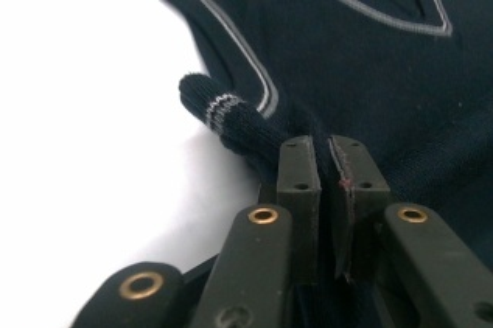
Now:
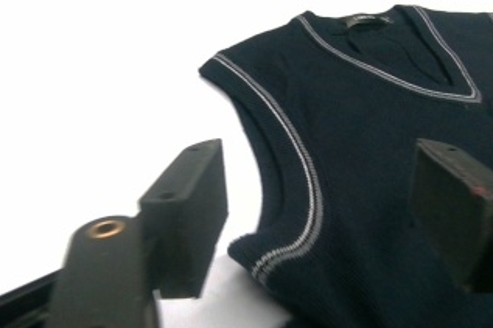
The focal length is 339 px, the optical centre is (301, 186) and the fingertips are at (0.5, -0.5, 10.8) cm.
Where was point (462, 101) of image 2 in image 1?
[432, 34]
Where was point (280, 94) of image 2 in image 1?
[239, 16]
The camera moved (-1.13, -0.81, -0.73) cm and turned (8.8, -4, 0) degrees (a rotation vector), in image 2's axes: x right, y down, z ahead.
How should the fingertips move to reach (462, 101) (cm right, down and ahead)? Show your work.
Match in image 1: (432, 34)
Lens distortion: small, but there's too little parallax to triangulate reliably
Depth by eye ≈ 29.1 cm
Right of the camera = (x - centre x) × depth / focal length = (462 - 301) × 29.1 / 339 = 13.8 cm
Down from the camera = (y - centre y) × depth / focal length = (101 - 186) × 29.1 / 339 = -7.3 cm
From the fingertips = (right, down, depth) - fingertips = (13.8, -7.3, 29.1) - (0.5, -0.5, 10.8) = (13.3, -6.8, 18.3) cm
If I closed now, would that point be between the fingertips? no
